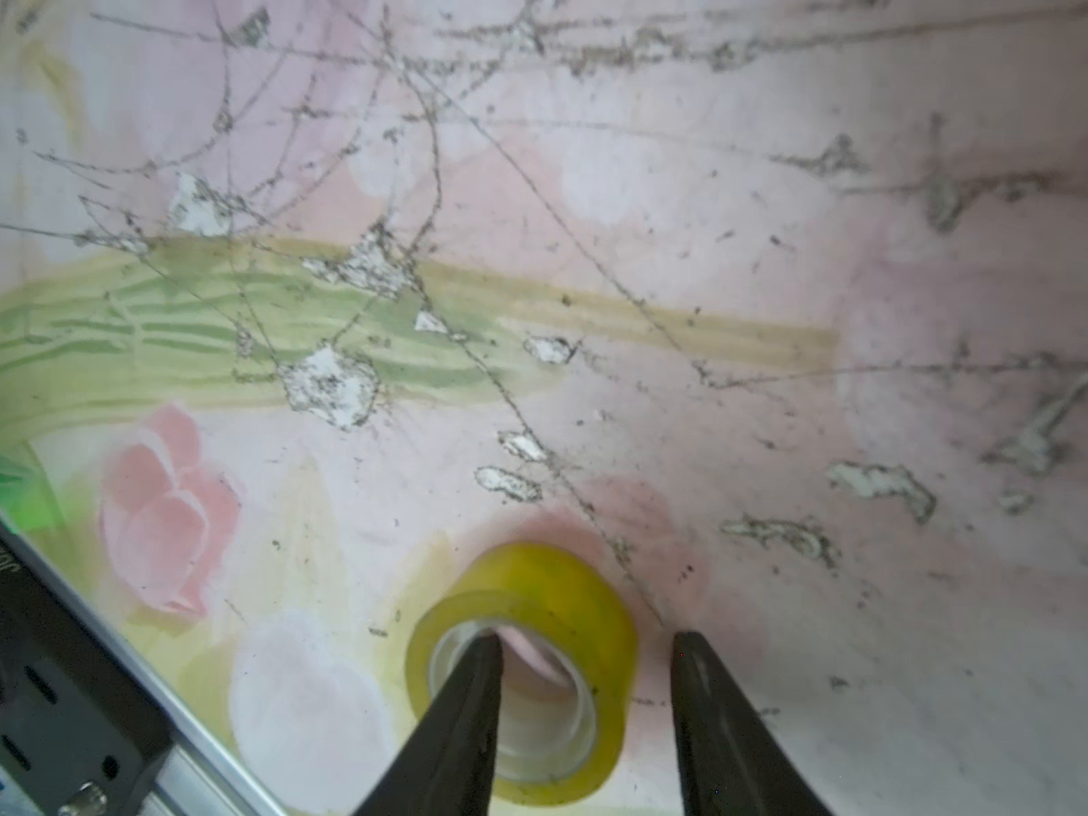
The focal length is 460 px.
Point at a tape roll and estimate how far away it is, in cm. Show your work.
Location: (531, 593)
Edge pixels: (450, 588), (618, 755)
Size in the image = √((618 − 450)² + (755 − 588)²) = 237 px
Physical size ≈ 4.5 cm
Distance from the camera = focal length × physical size / size in the image = 460 × 4.5 / 237 = 8.7 cm
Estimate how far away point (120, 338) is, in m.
0.127
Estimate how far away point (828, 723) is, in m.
0.092
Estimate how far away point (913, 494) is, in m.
0.080
